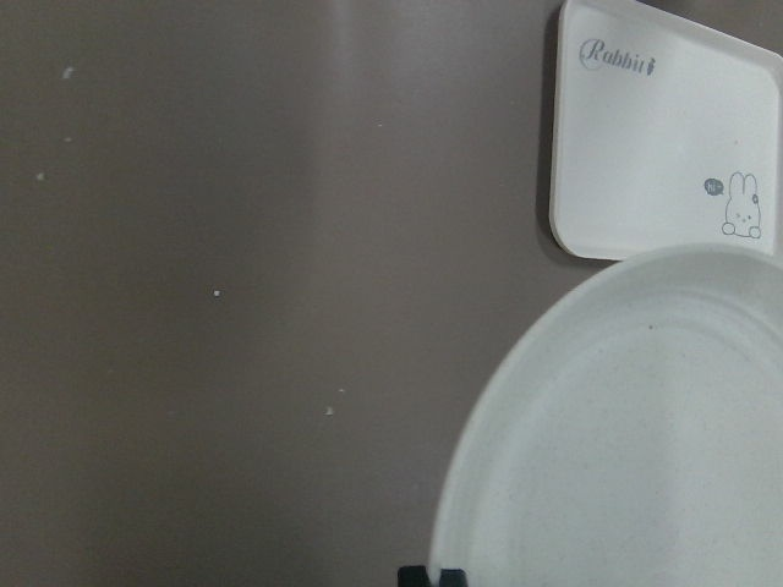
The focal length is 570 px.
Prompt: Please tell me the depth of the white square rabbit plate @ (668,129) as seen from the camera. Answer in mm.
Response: Around 513 millimeters

